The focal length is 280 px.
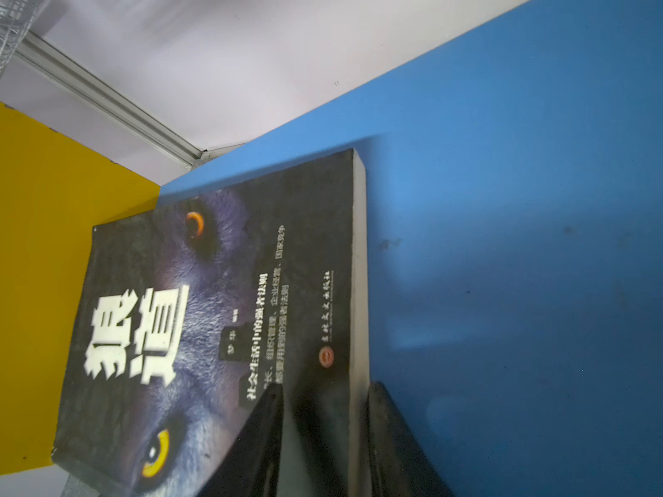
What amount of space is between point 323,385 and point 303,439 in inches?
0.69

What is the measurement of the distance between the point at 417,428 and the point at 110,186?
26.3 cm

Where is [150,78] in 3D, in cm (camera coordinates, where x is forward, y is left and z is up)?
(40.7, 27.5, 24.2)

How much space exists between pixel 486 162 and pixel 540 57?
0.146 ft

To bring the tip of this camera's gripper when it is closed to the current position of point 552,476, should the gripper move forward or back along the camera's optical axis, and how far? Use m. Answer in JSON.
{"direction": "back", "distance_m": 0.022}

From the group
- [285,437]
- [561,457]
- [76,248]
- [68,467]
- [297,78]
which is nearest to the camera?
[561,457]

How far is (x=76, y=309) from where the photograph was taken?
19.4cm

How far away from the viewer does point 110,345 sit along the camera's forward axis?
172 millimetres

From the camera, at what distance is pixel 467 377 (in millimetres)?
90

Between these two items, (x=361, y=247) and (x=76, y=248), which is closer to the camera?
(x=361, y=247)

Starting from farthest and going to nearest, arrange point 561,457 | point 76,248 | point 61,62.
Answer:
point 61,62
point 76,248
point 561,457

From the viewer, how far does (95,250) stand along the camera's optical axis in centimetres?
20.3

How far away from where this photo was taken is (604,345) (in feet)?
0.249

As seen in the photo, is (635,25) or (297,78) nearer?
(635,25)

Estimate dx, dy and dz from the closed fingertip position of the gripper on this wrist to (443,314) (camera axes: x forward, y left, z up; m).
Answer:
(0.003, -0.043, 0.026)

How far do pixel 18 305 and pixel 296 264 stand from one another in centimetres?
18.9

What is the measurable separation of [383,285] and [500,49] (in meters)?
0.104

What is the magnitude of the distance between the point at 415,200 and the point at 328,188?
0.037 m

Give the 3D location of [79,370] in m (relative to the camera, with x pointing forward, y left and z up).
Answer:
(0.180, 0.165, -0.075)

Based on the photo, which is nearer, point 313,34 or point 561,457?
point 561,457

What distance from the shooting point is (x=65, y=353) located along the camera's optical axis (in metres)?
0.187

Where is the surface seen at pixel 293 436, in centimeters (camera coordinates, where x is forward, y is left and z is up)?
(9.8, 1.3, -6.0)

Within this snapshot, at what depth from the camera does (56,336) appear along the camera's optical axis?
184mm

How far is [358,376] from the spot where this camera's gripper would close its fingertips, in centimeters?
1.5

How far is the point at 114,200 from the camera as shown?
222 millimetres

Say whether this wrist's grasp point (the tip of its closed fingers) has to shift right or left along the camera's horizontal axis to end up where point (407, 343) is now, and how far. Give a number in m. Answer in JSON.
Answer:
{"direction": "right", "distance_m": 0.031}

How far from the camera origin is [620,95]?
0.296 feet
